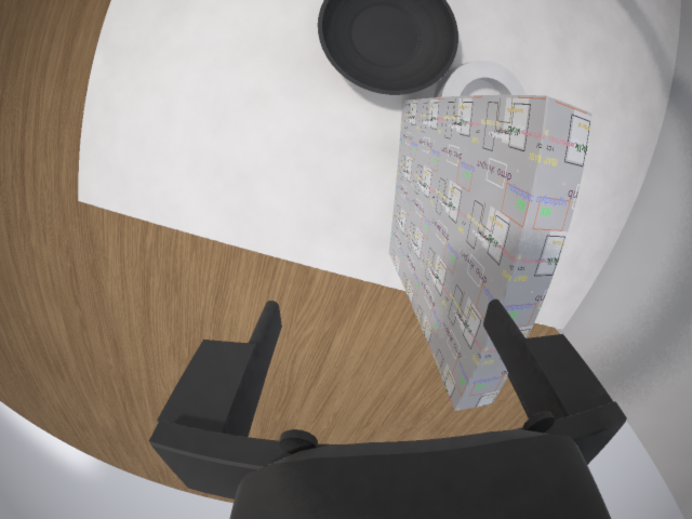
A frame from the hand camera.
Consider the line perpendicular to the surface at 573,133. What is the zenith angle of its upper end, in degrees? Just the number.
0
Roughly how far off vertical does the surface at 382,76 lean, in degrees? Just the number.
56
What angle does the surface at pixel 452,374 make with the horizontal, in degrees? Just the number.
90
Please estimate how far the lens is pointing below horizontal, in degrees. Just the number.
62
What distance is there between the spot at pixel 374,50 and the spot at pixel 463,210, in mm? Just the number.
206
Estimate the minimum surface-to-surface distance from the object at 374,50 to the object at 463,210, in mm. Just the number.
6
